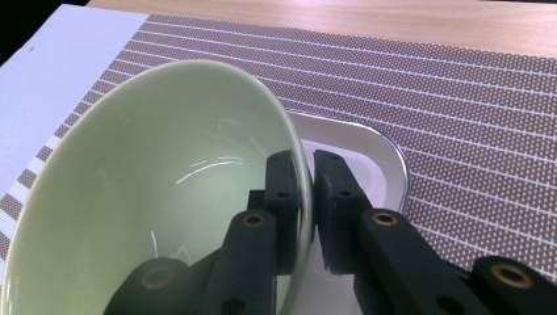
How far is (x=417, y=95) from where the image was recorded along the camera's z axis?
165mm

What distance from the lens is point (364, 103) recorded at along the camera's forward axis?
0.173 meters

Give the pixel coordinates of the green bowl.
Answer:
(150,197)

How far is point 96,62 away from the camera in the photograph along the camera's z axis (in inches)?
11.08

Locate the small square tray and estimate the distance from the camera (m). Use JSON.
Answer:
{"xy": [382, 163], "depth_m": 0.144}

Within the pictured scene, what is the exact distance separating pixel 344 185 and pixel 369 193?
0.235 feet

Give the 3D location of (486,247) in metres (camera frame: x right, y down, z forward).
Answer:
(0.091, 0.040, 0.123)

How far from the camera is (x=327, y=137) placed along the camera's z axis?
0.160 metres

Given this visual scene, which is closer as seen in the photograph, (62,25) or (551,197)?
(551,197)

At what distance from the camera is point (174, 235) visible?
0.151 metres

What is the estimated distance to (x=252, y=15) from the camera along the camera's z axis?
267mm

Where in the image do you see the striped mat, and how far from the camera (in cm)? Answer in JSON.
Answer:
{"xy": [461, 99], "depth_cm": 15.6}

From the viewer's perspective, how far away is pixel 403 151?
0.152 m

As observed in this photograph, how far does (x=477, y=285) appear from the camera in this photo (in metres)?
0.055

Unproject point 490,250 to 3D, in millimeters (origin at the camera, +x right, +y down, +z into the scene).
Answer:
(92, 41, 122)

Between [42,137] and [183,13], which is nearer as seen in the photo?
[42,137]

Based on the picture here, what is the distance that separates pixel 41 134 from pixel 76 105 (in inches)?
1.55

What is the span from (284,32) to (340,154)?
119mm

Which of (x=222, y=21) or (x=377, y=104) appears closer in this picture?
(x=377, y=104)

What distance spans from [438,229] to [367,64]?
0.357 ft
